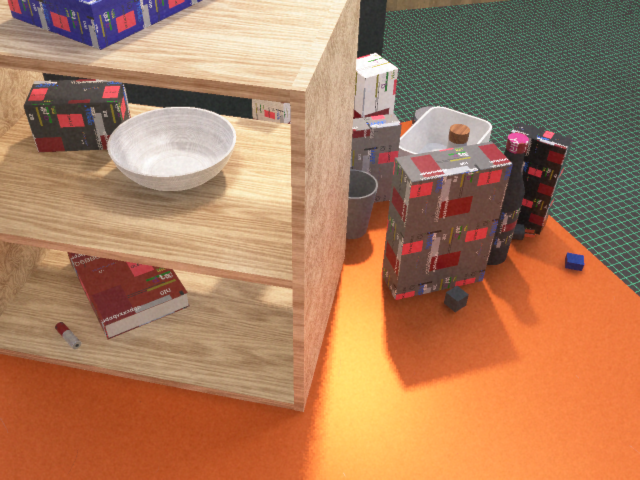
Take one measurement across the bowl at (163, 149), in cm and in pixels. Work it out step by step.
True span ~ 15.6 cm
Opposite edges: (107, 149), (233, 149)
Span in pixels = 233 - 107 = 126 px
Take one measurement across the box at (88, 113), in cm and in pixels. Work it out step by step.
True span ~ 12.9 cm
Opposite edges: (27, 117), (129, 112)
Span in pixels = sqrt((129 - 27)**2 + (117 - 112)**2) = 102 px
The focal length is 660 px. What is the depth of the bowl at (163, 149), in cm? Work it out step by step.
Distance from the camera = focal length * true span / span in pixels = 660 * 15.6 / 126 = 81.7 cm
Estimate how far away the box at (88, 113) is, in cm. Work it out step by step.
Distance from the camera = focal length * true span / span in pixels = 660 * 12.9 / 102 = 83.5 cm
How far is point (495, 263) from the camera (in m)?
1.105
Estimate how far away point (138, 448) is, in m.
0.841
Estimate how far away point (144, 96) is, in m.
1.459
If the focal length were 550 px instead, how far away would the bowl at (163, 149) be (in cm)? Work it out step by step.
Distance from the camera = focal length * true span / span in pixels = 550 * 15.6 / 126 = 68.1 cm
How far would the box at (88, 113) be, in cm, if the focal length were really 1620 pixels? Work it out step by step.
Distance from the camera = focal length * true span / span in pixels = 1620 * 12.9 / 102 = 204.9 cm
